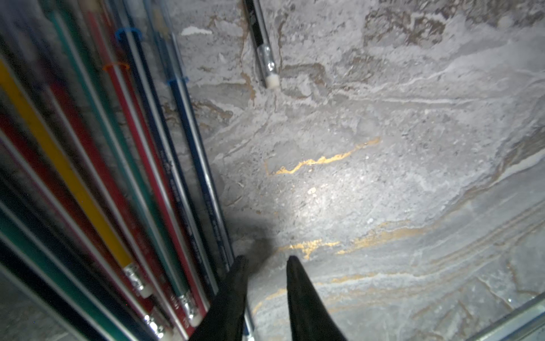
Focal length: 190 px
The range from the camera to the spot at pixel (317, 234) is 11 cm.
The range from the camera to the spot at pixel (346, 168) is 11 cm.
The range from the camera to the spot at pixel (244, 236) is 11 cm.
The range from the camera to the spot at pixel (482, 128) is 12 cm.
